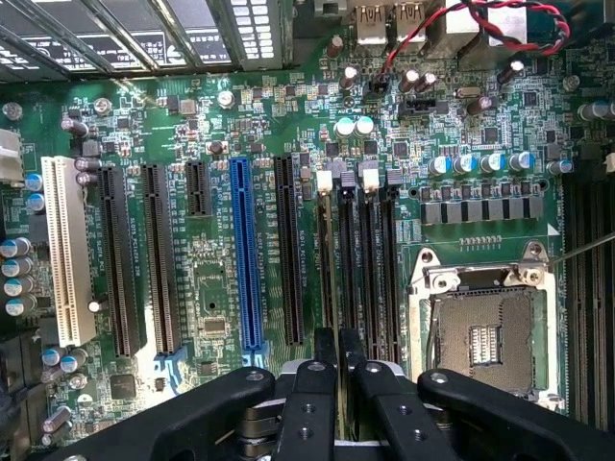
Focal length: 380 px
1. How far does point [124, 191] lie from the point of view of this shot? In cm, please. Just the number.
18.2
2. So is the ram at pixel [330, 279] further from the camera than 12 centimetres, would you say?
yes
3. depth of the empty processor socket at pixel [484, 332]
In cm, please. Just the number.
19.2
